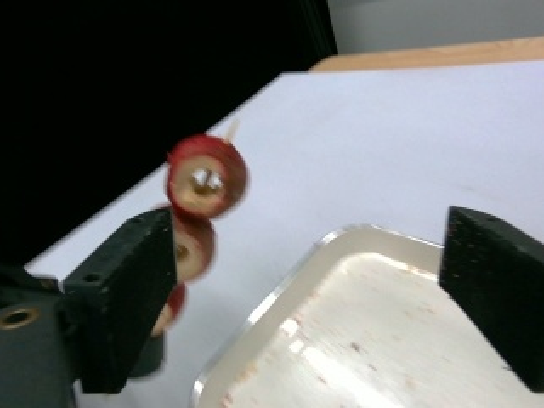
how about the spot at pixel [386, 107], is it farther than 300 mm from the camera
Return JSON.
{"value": true}

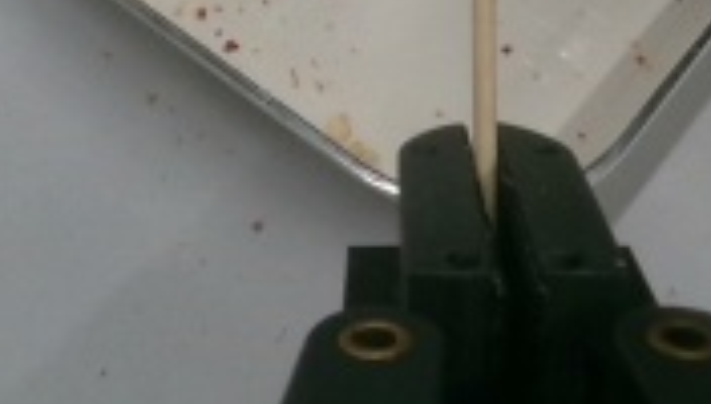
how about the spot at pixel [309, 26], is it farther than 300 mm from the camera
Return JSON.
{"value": false}

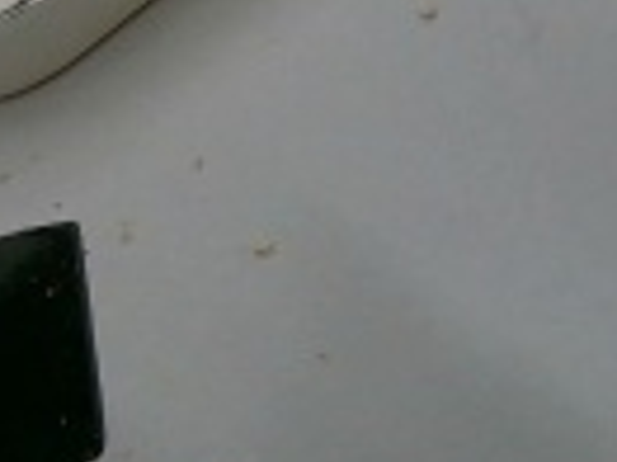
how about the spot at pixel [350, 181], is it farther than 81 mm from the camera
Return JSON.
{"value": true}

